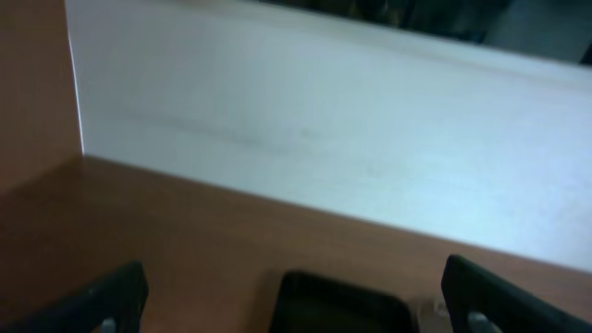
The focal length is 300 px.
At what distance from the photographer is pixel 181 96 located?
24.52 inches

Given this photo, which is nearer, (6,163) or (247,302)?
(247,302)

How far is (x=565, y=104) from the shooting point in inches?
20.72

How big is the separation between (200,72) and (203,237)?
1.050 feet

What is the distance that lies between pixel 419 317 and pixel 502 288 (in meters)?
0.461

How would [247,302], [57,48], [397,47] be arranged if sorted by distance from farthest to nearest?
[57,48] > [397,47] > [247,302]

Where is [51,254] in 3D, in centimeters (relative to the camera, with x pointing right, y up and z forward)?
(-37.0, -13.2, 44.6)

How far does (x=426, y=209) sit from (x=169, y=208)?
53.9 centimetres

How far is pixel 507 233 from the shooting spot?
65.2cm

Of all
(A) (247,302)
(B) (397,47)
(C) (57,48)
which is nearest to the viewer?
(A) (247,302)

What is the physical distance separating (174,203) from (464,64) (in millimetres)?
607

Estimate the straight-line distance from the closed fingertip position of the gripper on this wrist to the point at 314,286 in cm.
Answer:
39.5

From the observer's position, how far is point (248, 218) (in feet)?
1.994

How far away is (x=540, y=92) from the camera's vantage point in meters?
0.524

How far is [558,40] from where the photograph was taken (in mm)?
651

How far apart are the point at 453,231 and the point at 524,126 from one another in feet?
0.851

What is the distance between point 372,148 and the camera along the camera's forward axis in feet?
2.011

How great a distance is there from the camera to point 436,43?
20.32 inches

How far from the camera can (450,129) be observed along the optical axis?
57.4 centimetres

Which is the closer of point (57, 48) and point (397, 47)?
point (397, 47)

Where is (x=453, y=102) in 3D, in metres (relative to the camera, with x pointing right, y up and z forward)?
(0.289, 0.120, 0.553)

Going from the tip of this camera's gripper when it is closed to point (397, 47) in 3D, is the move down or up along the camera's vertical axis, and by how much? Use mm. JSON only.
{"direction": "up", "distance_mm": 244}

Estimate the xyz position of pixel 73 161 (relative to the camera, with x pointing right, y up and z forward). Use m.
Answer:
(-0.509, 0.013, 0.676)

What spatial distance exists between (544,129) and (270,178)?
54.1 cm

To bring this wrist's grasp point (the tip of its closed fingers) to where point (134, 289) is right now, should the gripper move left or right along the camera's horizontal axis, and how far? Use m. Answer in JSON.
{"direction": "left", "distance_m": 0.047}

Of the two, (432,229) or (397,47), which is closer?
(397,47)

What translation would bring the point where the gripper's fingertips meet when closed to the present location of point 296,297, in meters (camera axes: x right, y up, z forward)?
(-0.001, -0.164, 0.361)
